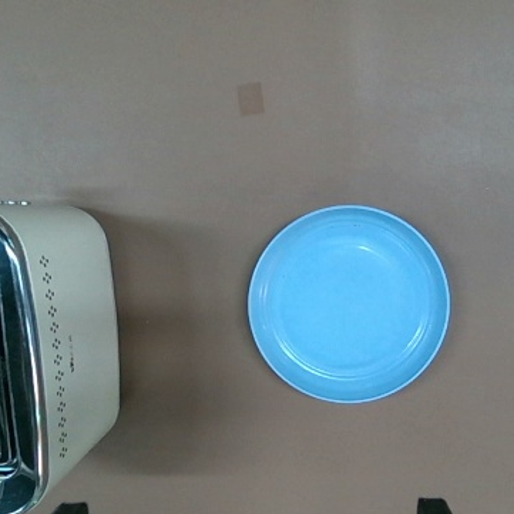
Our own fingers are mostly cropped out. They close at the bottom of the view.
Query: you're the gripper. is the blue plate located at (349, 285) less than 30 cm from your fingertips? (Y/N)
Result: N.
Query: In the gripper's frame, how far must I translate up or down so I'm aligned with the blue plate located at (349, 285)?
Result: 4.4 cm up.
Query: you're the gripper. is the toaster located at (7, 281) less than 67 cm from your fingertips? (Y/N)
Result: Y.
